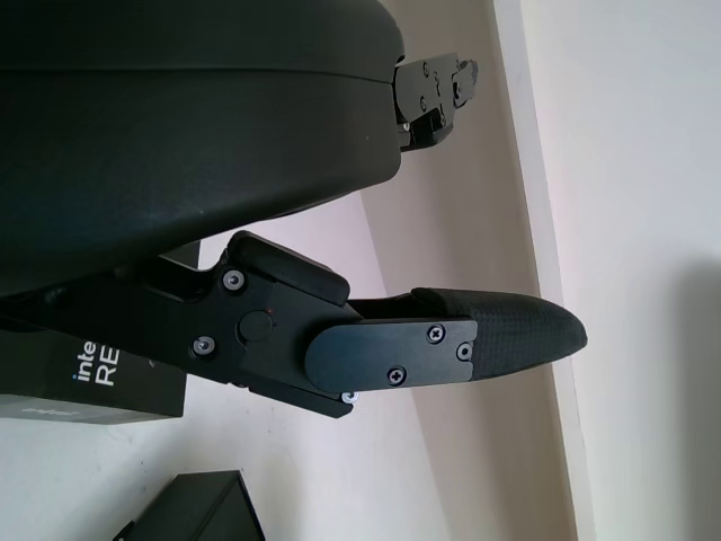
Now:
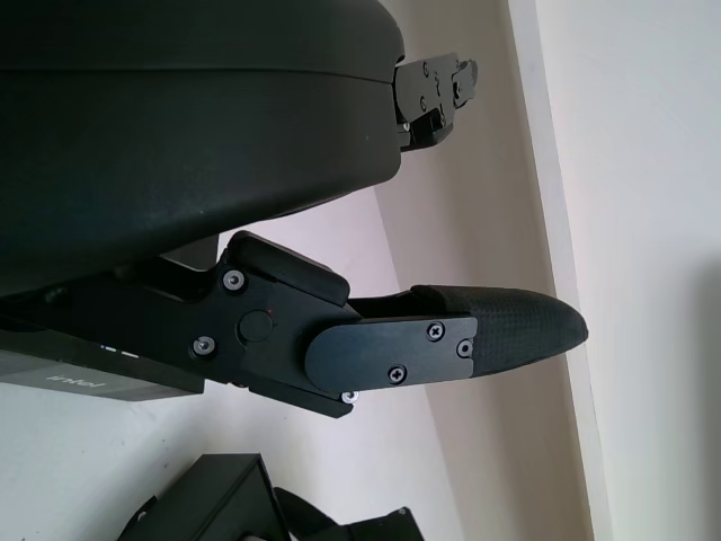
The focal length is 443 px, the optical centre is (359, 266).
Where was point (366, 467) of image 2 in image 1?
[352, 475]
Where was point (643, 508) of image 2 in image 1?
[626, 509]
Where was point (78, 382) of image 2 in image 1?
[52, 412]
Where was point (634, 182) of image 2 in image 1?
[618, 188]
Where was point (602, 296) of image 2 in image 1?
[586, 301]
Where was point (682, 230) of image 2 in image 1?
[664, 236]
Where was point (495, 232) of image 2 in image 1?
[481, 238]
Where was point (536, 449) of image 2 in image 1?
[522, 452]
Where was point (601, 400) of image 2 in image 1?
[585, 403]
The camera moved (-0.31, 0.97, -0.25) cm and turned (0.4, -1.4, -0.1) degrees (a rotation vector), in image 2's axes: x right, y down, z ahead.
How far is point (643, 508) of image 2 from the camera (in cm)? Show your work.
In image 1: (626, 509)
Lens distortion: small
Corrected for the turn = (626, 509) rotated by (-0.4, 1.4, 0.1) degrees = (642, 517)
Disparity in y = 517 - 508 = 9 px, too small to triangulate
Depth by eye ≈ 52.9 cm
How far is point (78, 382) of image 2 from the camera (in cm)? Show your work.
In image 1: (52, 412)
Lens distortion: small
Corrected for the turn = (52, 412) rotated by (-0.4, 1.4, 0.1) degrees = (67, 412)
Disparity in y = 412 - 382 = 30 px
Pixels from centre = 412 - 266 = 146 px
Depth = (focal length * move down - pixels from centre * move ahead) / disparity = (443 * 0.97 - 146 * (-0.25)) / 30 = (429.71 - (-36.5)) / 30 = 466.21 / 30 = 15.5 cm
